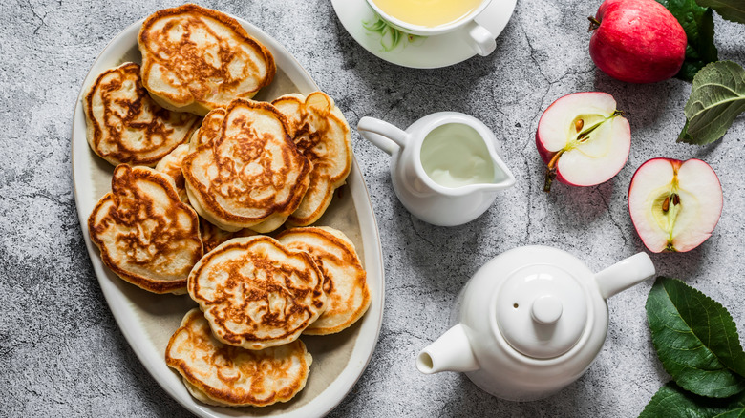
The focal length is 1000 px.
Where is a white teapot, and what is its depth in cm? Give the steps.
Pixel: (531, 321)
Opposite edges: (424, 372), (649, 260)
Span in the image = sqrt((649 - 424)^2 + (372 - 260)^2) = 251 px
Real span ≈ 17.0 cm
Distance = focal length * real span / span in the image = 1000 * 17.0 / 251 = 67.7 cm
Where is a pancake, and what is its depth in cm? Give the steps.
Pixel: (234, 367)
Opposite edges: (165, 350), (305, 383)
Span in the image = sqrt((305 - 165)^2 + (383 - 350)^2) = 144 px
Real span ≈ 10.4 cm
Distance = focal length * real span / span in the image = 1000 * 10.4 / 144 = 72.2 cm
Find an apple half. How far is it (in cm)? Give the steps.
Pixel: (583, 139)
Opposite edges: (546, 191), (612, 96)
Span in the image = sqrt((612 - 546)^2 + (191 - 96)^2) = 116 px
Real span ≈ 9.0 cm
Distance = focal length * real span / span in the image = 1000 * 9.0 / 116 = 77.6 cm
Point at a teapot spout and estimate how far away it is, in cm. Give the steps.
Pixel: (448, 353)
Opposite edges: (416, 365), (470, 345)
Span in the image = sqrt((470 - 416)^2 + (365 - 345)^2) = 58 px
Real span ≈ 3.8 cm
Distance = focal length * real span / span in the image = 1000 * 3.8 / 58 = 65.5 cm
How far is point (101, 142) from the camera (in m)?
0.724
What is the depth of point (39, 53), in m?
0.783
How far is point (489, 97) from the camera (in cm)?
80.0
